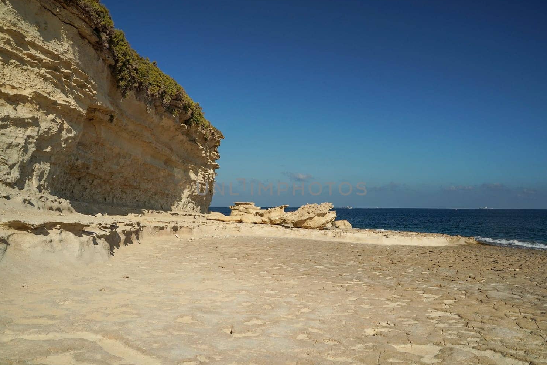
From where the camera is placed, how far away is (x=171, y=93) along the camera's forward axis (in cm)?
1897

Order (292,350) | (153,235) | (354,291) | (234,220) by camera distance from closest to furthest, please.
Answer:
(292,350), (354,291), (153,235), (234,220)

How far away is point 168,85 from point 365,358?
18.8m

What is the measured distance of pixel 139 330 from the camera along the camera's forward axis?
164 inches

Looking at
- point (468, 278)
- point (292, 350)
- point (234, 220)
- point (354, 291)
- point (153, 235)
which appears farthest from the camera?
point (234, 220)

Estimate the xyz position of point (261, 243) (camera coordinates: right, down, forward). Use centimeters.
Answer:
(-56, 285, 1476)

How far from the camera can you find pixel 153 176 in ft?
60.8

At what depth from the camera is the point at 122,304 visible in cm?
505

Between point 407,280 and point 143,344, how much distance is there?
6.54m

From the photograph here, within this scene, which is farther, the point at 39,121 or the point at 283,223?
the point at 283,223

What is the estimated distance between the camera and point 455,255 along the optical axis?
1475 centimetres

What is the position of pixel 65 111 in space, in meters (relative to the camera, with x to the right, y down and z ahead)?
(-6.90, -2.35, 10.72)

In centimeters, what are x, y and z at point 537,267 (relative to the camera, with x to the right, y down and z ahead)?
(994, 322, 1170)

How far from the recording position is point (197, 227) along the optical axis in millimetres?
16512

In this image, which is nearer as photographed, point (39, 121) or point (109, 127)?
point (39, 121)

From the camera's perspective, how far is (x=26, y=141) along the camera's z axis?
9.19 m

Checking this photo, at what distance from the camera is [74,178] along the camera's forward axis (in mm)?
13091

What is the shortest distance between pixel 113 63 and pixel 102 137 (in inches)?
128

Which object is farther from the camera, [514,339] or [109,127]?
[109,127]

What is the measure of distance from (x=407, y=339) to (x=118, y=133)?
14.7 metres

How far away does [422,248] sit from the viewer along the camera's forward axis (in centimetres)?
1766

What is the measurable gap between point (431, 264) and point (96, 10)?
1593 cm

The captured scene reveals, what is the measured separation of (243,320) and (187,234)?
37.1 feet
